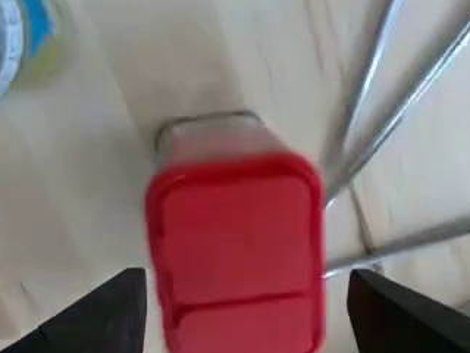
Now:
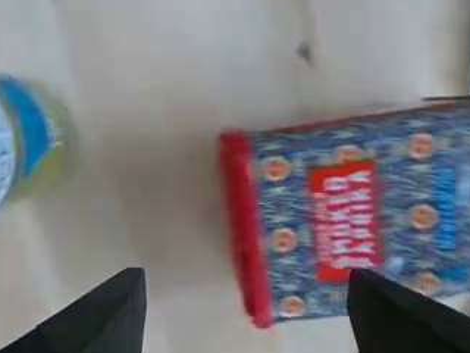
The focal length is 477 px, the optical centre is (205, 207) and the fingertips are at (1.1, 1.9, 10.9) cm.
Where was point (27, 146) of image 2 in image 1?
[31, 27]
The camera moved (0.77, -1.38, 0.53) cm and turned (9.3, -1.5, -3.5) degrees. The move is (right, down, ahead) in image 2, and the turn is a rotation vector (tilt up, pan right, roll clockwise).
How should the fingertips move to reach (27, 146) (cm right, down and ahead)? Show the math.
Match in image 1: (31, 27)
Lens distortion: small
With the camera's turn undone = (31, 27) rotated by (-9.3, 1.5, 3.5) degrees = (61, 103)
Parallax in y = 103 - 146 = -43 px
Pixels from centre = 103 - 207 = -104 px
Depth = (focal length × move down - pixels from centre × move ahead) / parallax = (477 × (-1.38) - (-104) × 0.53) / (-43) = (-658.26 - (-55.12)) / (-43) = -603.14 / (-43) = 14.0 cm
Right of the camera = (x - centre x) × depth / focal length = (27 - 205) × 14.0 / 477 = -5.2 cm
Down from the camera = (y - centre y) × depth / focal length = (146 - 207) × 14.0 / 477 = -1.8 cm
From the fingertips = (right, down, depth) - fingertips = (-5.2, -1.8, 14.0) - (1.1, 1.9, 10.9) = (-6.3, -3.7, 3.1) cm
Would the fingertips close on that exact spot? no
